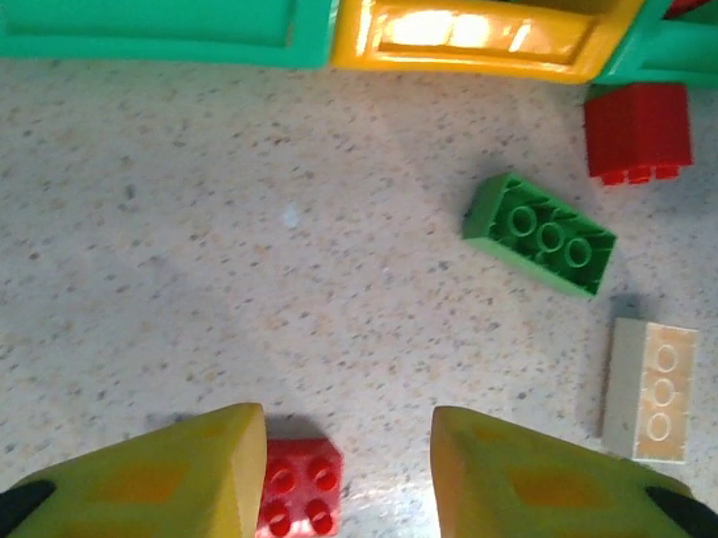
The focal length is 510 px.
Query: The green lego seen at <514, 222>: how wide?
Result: 3.5 centimeters.
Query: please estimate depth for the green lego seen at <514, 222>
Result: 23.0 centimeters.
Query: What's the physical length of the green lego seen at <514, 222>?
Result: 6.8 centimeters.
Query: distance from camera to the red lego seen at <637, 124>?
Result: 22.9 centimeters.
